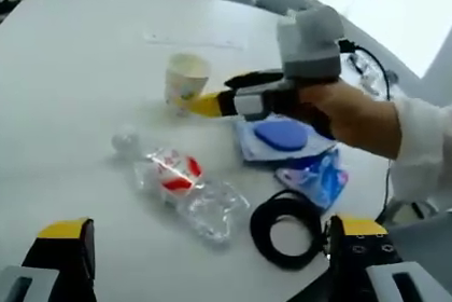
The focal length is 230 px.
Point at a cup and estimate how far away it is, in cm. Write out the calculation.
Pixel: (187, 72)
Endpoints: (174, 111), (193, 54)
Size in the image = √((193 − 174)² + (111 − 54)²) = 60 px
Physical size ≈ 9.7 cm
Depth = focal length × physical size / size in the image = 230 × 9.7 / 60 = 37.2 cm
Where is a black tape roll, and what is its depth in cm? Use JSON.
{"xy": [291, 203], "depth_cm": 28.8}
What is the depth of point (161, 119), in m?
0.353
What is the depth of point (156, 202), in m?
0.253
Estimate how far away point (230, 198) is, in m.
0.240
